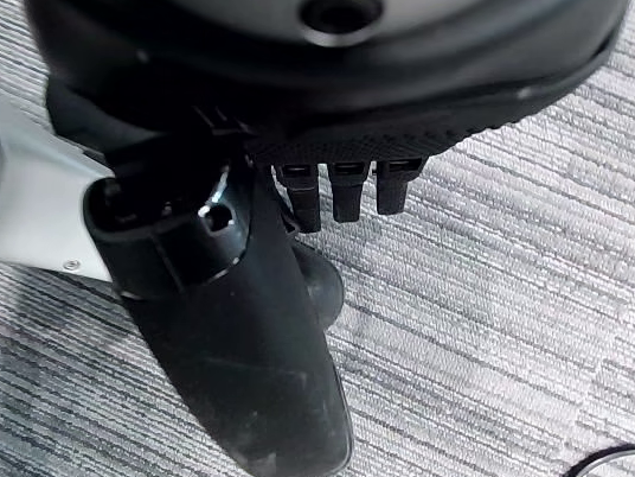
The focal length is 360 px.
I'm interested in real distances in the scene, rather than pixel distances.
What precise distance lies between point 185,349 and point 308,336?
2.7 cm

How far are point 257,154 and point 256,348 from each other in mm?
39

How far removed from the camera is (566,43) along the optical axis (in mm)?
52

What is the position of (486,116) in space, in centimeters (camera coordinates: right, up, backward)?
(2.8, 2.0, -6.2)

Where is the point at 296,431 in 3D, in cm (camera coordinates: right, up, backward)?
(-0.5, -4.6, -8.4)

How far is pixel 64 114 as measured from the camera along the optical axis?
0.060 metres

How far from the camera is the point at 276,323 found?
75mm

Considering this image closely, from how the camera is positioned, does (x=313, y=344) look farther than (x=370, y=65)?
Yes

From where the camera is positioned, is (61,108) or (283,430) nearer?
(61,108)

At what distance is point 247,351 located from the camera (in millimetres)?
73

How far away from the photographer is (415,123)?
6.2cm

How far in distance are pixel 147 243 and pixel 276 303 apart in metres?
0.028

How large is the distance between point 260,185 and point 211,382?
43mm

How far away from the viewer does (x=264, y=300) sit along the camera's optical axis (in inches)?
2.84

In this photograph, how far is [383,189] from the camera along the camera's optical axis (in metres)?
0.169

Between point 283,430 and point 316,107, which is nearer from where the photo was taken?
point 316,107

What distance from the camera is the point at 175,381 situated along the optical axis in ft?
0.244

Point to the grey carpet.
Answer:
(517, 311)
